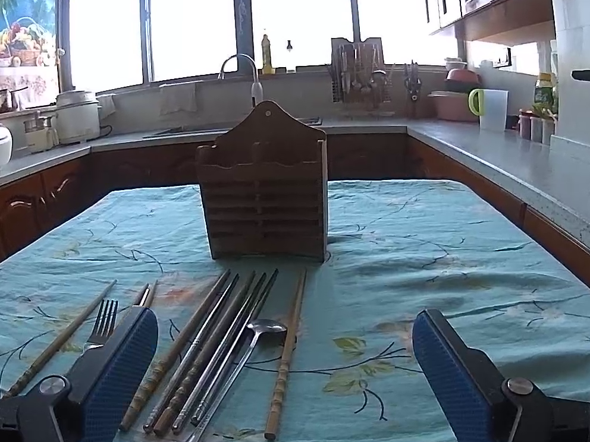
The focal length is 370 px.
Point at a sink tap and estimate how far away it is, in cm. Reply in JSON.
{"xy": [256, 85], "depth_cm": 177.4}
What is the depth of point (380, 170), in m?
1.42
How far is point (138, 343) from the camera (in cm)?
9.4
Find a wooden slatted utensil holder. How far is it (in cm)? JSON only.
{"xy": [263, 174], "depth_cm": 40.3}
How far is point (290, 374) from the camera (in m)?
0.24
